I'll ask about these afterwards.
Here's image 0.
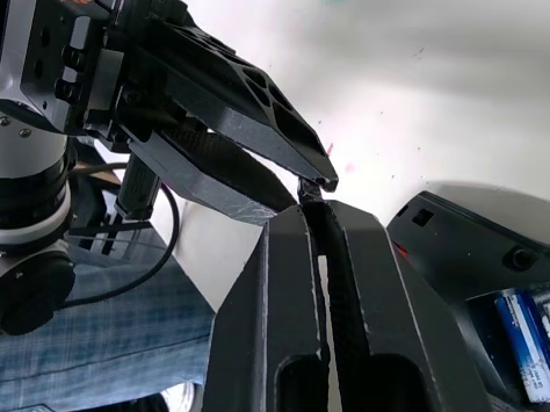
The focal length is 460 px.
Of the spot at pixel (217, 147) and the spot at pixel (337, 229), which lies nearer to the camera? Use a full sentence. Between the spot at pixel (217, 147) and the spot at pixel (337, 229), the lens is nearest to the spot at pixel (337, 229).
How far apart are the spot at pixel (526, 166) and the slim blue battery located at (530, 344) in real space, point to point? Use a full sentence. In the real scene, the spot at pixel (526, 166) and the slim blue battery located at (530, 344) are separated by 0.071 metres, point to point.
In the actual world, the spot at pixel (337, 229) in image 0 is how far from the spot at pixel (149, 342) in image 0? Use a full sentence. Taking depth into account, the spot at pixel (337, 229) in image 0 and the spot at pixel (149, 342) in image 0 are 0.615 metres apart.
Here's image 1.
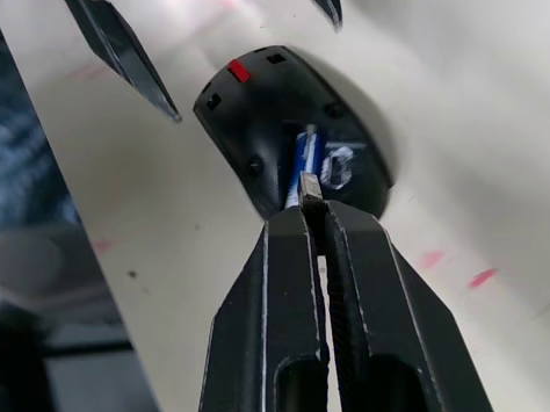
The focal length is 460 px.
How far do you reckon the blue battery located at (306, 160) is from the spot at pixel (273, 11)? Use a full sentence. Between the blue battery located at (306, 160) and the spot at pixel (273, 11), the distance is 0.114 metres.
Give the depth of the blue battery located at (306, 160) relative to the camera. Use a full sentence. Measured from the camera, the blue battery located at (306, 160) is 0.185 metres away.
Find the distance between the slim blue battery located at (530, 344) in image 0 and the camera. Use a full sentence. The distance from the camera to the slim blue battery located at (530, 344) in image 0 comes out to 0.149 metres.
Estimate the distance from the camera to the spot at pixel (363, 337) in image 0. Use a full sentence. The camera sees the spot at pixel (363, 337) in image 0 at a depth of 0.061 metres.
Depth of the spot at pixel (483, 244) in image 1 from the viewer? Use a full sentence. Measured from the camera, the spot at pixel (483, 244) in image 1 is 0.179 metres away.
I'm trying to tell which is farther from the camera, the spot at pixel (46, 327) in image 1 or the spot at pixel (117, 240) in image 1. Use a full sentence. Given the spot at pixel (46, 327) in image 1 and the spot at pixel (117, 240) in image 1, the farther one from the lens is the spot at pixel (46, 327) in image 1.
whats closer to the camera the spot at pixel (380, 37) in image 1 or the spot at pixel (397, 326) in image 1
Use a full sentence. Out of the spot at pixel (380, 37) in image 1 and the spot at pixel (397, 326) in image 1, closest to the camera is the spot at pixel (397, 326) in image 1.
